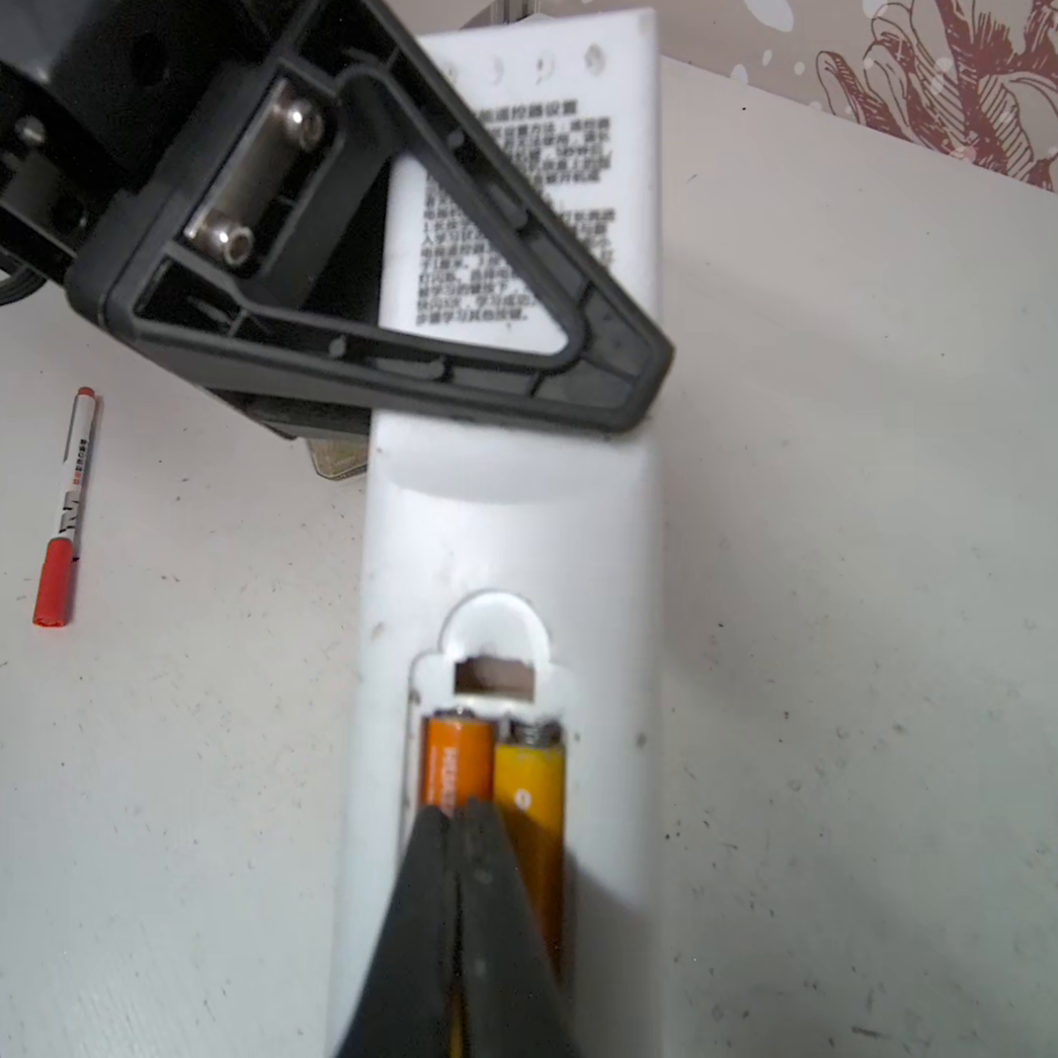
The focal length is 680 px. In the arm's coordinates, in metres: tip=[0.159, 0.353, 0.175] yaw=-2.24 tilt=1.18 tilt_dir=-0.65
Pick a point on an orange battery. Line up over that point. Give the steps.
Orange battery: at (457, 763)
Spot straight below the gripper: (485, 974)
Offset right in the image ≈ 0.001 m
Offset up in the image ≈ 0.007 m
Image right, in the arm's axes = (cos(yaw), sin(yaw)) = (cos(-2.24), sin(-2.24)) = (-0.620, -0.784)
Image up, in the arm's axes = (-sin(yaw), cos(yaw)) = (0.784, -0.620)
Move = offset right * image right + offset up * image up = 0.001 * (-0.620, -0.784) + 0.007 * (0.784, -0.620) = (0.005, -0.005) m
New position = tip + move = (0.159, 0.353) + (0.005, -0.005) = (0.164, 0.348) m
Length of the move = sqrt(0.005^2 + (-0.005)^2) = 0.007 m
Already lined up (within 0.02 m)? 0.007 < 0.02, so yes
